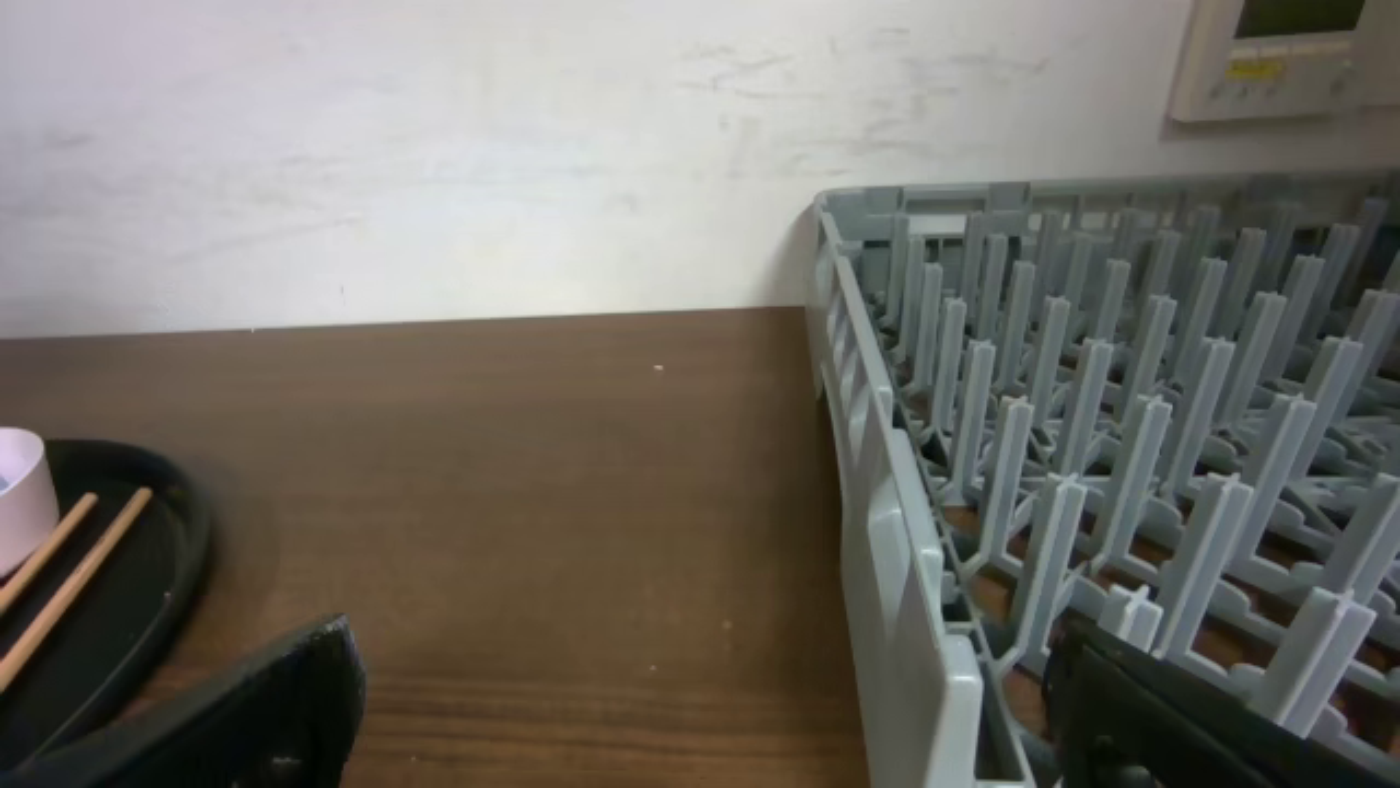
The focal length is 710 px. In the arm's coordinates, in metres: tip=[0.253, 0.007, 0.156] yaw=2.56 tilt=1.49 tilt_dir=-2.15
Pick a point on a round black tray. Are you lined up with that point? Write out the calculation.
Round black tray: pixel (79, 679)
Going straight down, the gripper lands: below the picture
Error right in the picture ≈ -0.274 m
Error up in the picture ≈ 0.137 m
Picture right, in the arm's axes = (cos(yaw), sin(yaw)) = (cos(2.56), sin(2.56)) = (-0.836, 0.549)
Picture up, in the arm's axes = (-sin(yaw), cos(yaw)) = (-0.549, -0.836)
Move = error right × picture right + error up × picture up = -0.274 × (-0.836, 0.549) + 0.137 × (-0.549, -0.836) = (0.154, -0.265) m
Target = tip + move = (0.253, 0.007) + (0.154, -0.265) = (0.407, -0.258) m
Length of the move = √(0.154² + (-0.265)²) = 0.306 m
Lined up (within 0.02 m)? 0.306 ≥ 0.02, so no
